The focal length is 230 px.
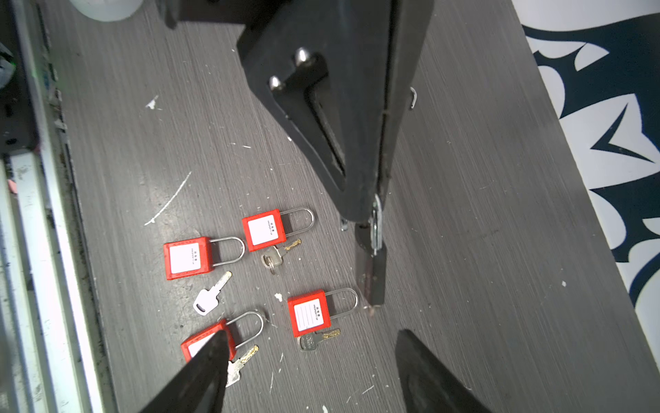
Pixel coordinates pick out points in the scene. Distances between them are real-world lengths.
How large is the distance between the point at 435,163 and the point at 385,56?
0.315 m

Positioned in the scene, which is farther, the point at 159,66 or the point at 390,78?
the point at 159,66

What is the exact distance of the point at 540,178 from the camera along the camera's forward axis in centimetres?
37.0

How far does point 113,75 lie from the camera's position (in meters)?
0.297

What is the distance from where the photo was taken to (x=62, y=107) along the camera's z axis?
0.283m

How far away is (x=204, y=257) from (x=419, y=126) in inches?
13.45

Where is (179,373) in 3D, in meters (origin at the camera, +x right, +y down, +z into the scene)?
(-0.042, 0.048, 0.071)

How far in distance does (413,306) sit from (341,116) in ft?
0.994

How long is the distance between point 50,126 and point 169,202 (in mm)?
165

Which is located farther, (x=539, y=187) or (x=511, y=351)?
(x=539, y=187)

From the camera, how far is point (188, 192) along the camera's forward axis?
0.951 feet

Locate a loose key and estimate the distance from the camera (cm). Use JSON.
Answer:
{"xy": [318, 337], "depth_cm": 28.6}

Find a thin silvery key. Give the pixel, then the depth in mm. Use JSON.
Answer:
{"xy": [376, 219], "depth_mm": 104}

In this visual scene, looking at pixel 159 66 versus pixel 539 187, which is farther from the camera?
pixel 539 187

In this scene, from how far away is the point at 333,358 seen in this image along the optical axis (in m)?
0.286

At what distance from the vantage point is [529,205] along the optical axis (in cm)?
36.0

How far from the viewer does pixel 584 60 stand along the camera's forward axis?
0.364 metres

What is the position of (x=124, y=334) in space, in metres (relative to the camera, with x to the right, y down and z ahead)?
(-0.214, 0.133, 0.260)

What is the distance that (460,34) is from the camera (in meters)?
0.386
